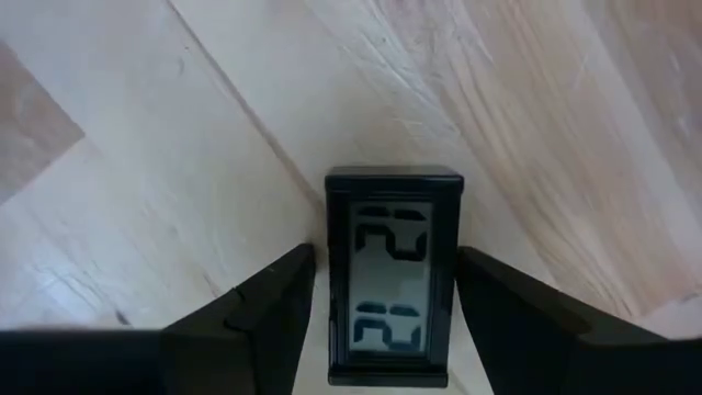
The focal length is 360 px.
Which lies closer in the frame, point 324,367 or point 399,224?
point 399,224

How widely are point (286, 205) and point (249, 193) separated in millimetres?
11

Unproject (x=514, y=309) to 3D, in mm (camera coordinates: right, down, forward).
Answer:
(34, 23, 74)

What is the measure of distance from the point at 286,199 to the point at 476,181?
54 millimetres

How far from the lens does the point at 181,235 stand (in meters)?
0.106

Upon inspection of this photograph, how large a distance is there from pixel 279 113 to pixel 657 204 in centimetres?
11.0

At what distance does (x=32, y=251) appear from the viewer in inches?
4.25

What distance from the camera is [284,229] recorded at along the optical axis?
105mm

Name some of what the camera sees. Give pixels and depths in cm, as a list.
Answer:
- small black digital clock (395, 273): 10.0 cm

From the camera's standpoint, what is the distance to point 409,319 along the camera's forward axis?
0.103 meters

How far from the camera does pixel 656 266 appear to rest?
106 millimetres

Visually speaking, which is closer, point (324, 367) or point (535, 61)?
point (535, 61)

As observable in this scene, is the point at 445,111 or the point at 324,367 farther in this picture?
the point at 324,367

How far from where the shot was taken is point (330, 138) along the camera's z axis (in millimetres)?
98

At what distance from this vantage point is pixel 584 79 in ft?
0.307

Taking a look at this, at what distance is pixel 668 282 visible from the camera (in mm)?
107

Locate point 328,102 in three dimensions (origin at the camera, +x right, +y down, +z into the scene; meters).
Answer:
(-0.006, -0.026, 0.096)
